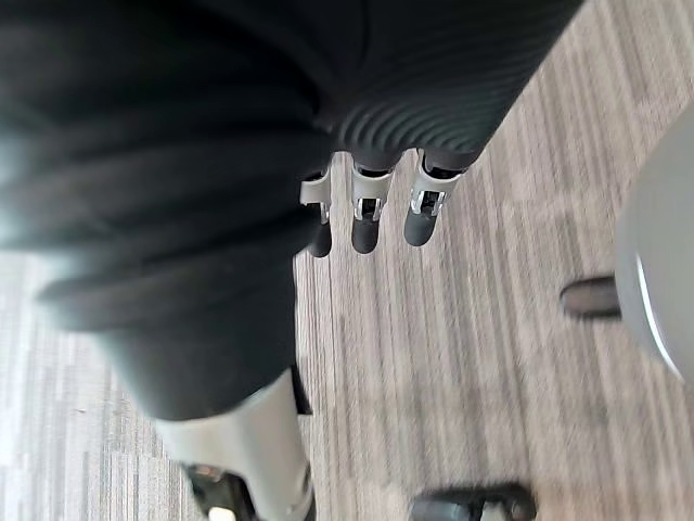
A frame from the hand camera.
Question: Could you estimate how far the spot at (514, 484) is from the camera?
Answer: It's 53.9cm away.

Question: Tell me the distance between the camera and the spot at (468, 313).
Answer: The spot at (468, 313) sits about 59.1cm away.

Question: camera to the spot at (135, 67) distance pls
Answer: Somewhere near 3.8cm.

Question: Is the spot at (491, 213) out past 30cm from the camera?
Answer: yes

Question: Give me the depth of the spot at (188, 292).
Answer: Depth: 5.0cm.

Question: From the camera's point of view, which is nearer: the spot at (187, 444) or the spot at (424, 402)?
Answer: The spot at (187, 444) sits closer.

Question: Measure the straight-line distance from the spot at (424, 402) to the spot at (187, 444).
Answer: approx 60.9cm

